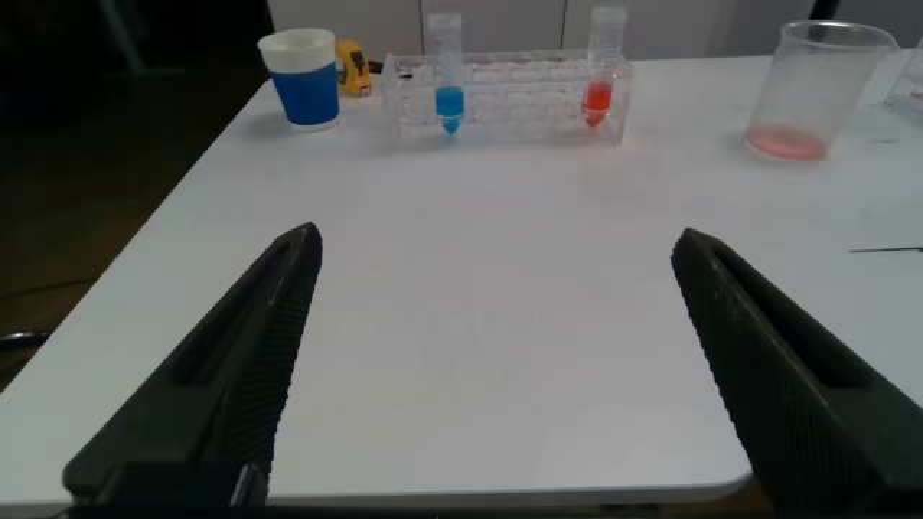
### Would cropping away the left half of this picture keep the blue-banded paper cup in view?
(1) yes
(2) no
(2) no

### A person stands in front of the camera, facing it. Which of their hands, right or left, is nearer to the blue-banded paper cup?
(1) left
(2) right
(2) right

